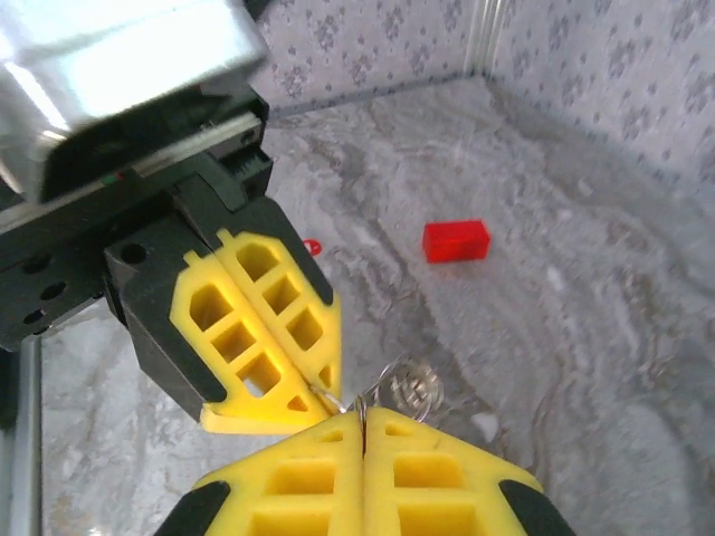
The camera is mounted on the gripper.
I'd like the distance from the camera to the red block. 42 cm
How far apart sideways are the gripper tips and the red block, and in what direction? 9 cm right
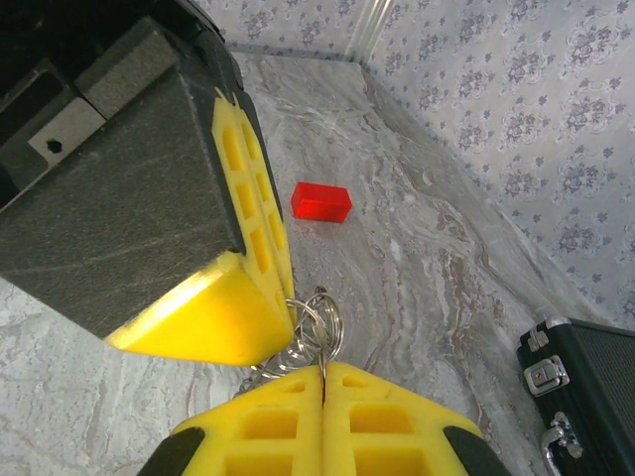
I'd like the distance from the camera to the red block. 42 cm
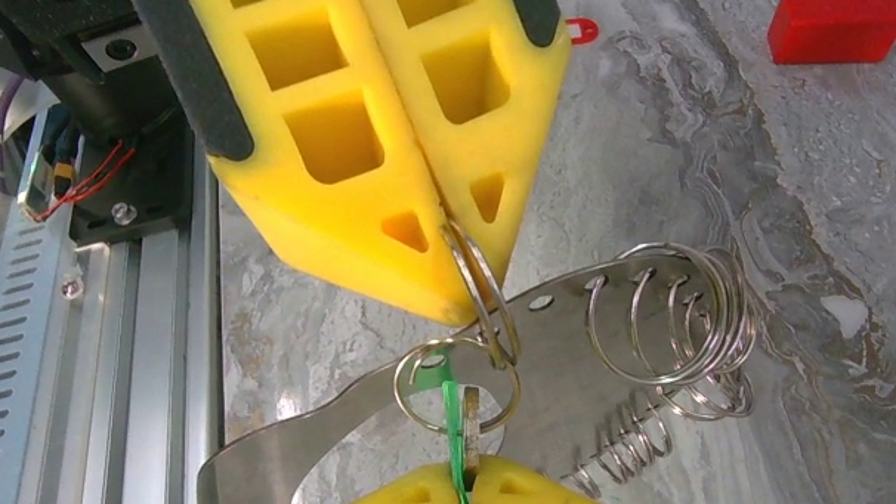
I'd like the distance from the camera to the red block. 32 cm
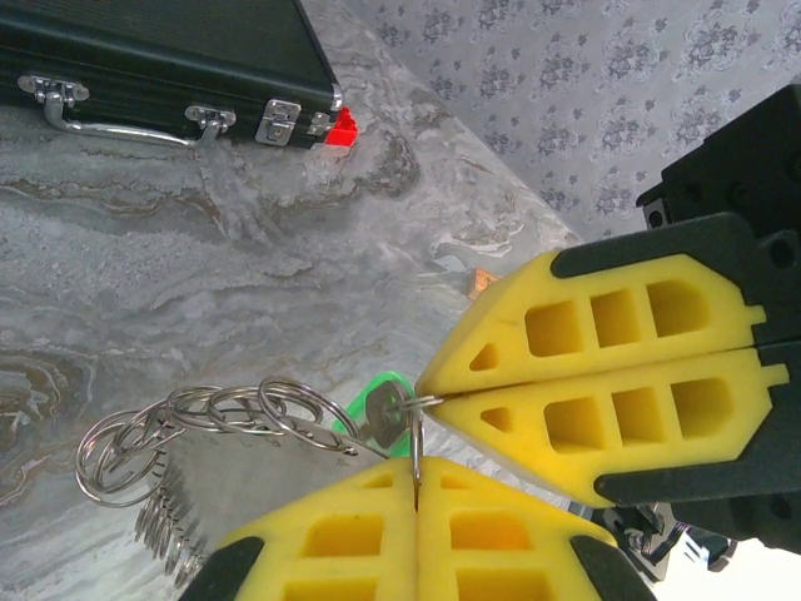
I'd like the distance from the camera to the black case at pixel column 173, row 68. 32 cm
